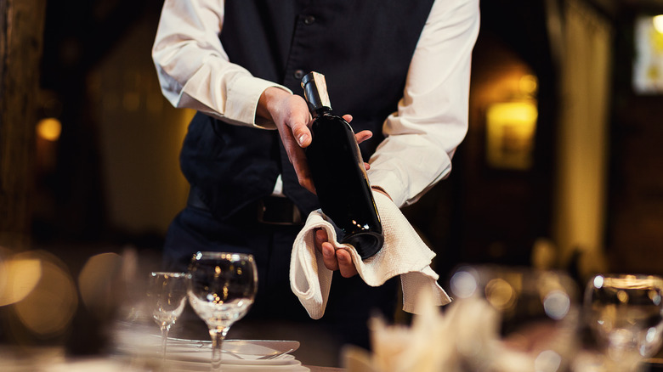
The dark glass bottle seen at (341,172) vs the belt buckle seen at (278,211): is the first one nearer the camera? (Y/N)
Y

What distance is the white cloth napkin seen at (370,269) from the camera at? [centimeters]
145 centimeters

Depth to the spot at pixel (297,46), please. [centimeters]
179 centimeters

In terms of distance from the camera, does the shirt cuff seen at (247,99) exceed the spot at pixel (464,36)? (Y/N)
N

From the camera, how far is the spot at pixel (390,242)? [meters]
1.45 meters

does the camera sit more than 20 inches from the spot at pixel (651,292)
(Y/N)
Y

